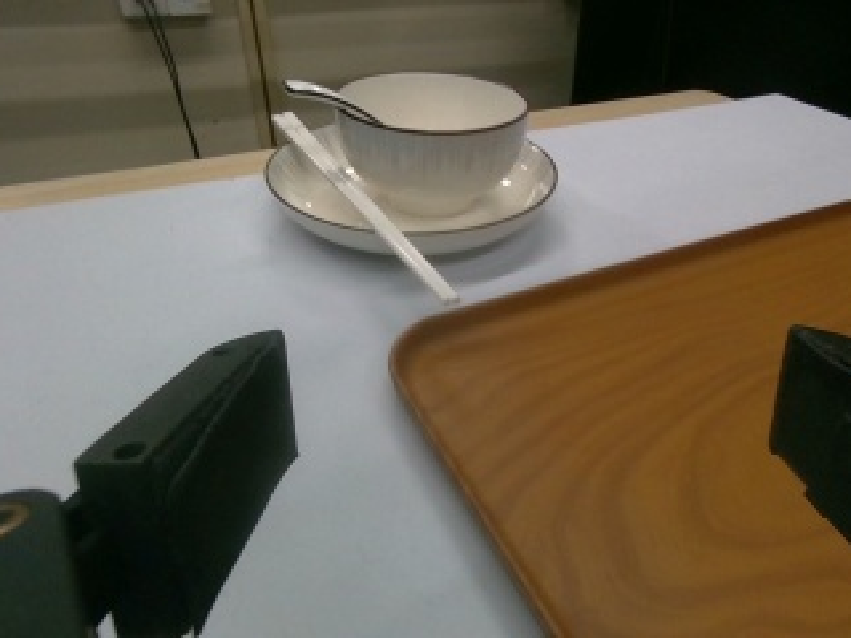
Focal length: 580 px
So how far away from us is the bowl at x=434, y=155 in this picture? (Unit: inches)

11.9 inches

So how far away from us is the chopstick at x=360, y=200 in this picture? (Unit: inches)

12.2 inches

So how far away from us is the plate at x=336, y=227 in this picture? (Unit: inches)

11.8 inches

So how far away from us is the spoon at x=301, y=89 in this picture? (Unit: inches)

11.5 inches

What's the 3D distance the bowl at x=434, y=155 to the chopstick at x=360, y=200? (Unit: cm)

4.7 centimeters

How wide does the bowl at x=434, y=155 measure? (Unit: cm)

10.1 centimeters

